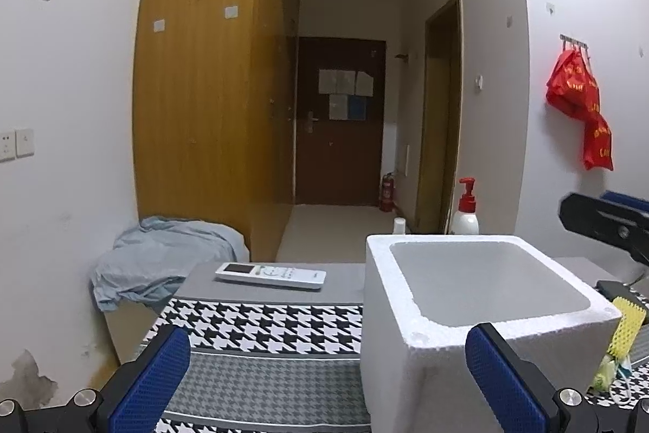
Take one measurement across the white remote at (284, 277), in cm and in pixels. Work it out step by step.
Actual span ≈ 19.2 cm
Endpoints: (216, 270), (324, 281)
Apparent span = √((324 - 216)² + (281 - 270)²) = 109 px
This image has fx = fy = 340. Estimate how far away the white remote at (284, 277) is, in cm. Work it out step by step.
Depth = focal length × actual span / apparent span = 340 × 19.2 / 109 = 59.9 cm
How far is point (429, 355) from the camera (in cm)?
16.1
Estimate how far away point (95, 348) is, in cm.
106.2
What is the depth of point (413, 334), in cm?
17.1
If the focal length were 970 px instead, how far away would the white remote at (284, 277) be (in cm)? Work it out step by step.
Depth = focal length × actual span / apparent span = 970 × 19.2 / 109 = 170.9 cm
